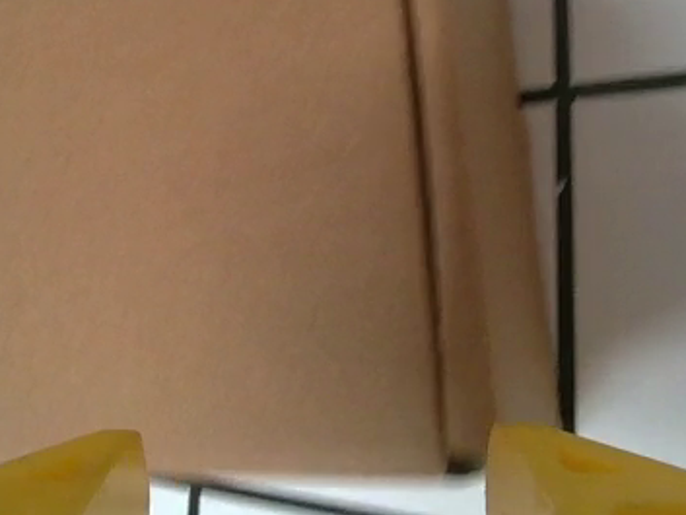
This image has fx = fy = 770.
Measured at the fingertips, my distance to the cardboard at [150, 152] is 0.096 meters.
